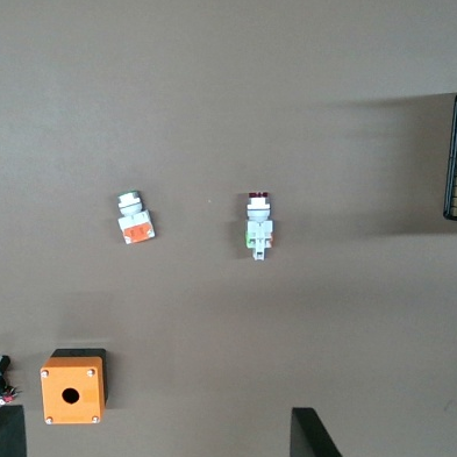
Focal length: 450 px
> If the robot shifts sideways to the camera's left, does it go toward or away from the orange box located at <72, 387>?
a) toward b) away from
a
> If the gripper must move toward the red button located at <258, 226>, should it shift right or left in the camera image?
a) left b) right
b
